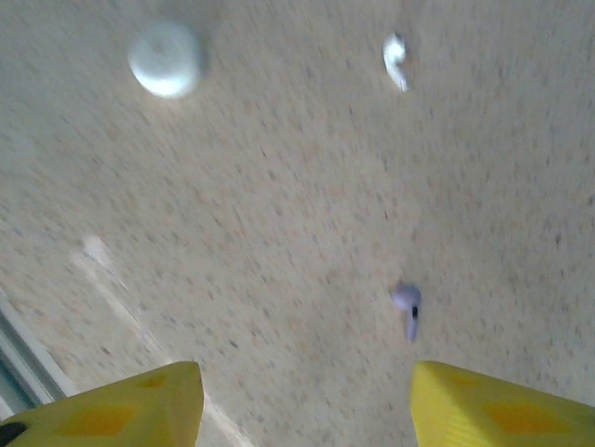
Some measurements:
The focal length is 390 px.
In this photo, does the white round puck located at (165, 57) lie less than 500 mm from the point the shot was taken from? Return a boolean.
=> true
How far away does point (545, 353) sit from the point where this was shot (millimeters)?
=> 229 mm
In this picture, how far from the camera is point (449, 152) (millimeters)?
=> 250 mm
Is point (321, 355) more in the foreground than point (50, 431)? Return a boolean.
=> false
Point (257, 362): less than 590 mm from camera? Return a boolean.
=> true
